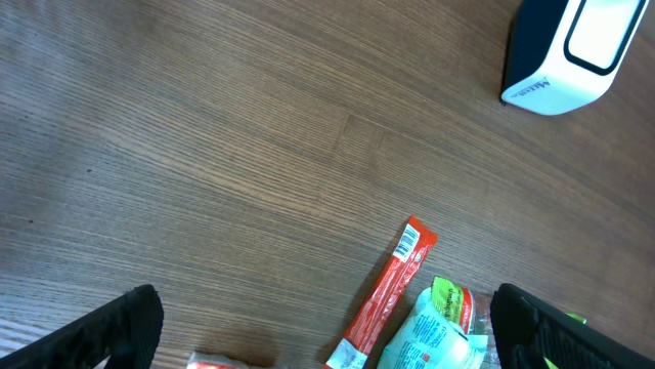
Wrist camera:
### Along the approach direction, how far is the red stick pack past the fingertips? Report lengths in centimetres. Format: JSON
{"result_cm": 18.2}

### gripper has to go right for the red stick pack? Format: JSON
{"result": true}

